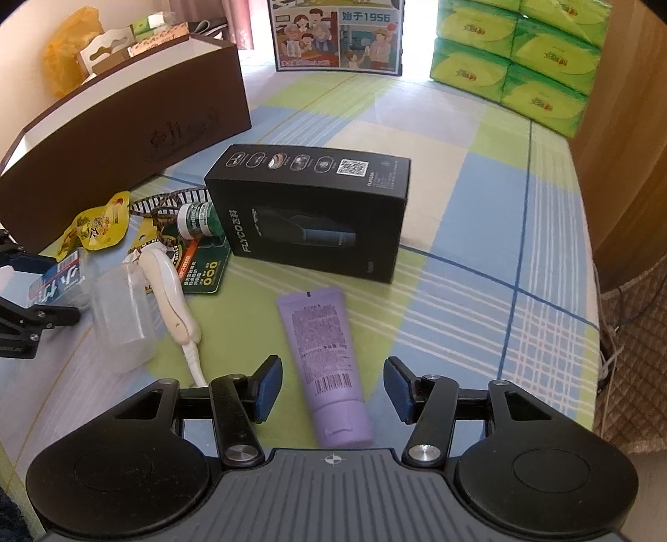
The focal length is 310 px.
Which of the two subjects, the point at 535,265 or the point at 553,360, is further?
the point at 535,265

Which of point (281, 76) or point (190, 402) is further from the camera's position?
point (281, 76)

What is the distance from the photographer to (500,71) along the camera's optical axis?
0.340m

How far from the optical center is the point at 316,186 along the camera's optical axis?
167 millimetres

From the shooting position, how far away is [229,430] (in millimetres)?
64

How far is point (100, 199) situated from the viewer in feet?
0.922

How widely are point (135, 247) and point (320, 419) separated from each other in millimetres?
236

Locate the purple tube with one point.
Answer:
(329, 367)

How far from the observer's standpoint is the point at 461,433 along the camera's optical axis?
6.24 inches

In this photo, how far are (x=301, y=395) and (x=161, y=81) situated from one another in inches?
12.74

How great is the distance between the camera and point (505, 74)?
0.338 m

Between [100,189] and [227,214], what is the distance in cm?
21.8

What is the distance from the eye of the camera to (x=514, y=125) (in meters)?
0.352

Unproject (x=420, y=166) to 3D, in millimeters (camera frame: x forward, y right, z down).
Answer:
(293, 89, -125)

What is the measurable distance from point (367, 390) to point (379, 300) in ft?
0.208

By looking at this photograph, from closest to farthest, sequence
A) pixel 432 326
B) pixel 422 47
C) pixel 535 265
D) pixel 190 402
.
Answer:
1. pixel 190 402
2. pixel 432 326
3. pixel 535 265
4. pixel 422 47

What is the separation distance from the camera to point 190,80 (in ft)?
0.825

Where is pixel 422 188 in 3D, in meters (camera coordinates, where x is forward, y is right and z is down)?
(0.274, 0.083, -0.094)
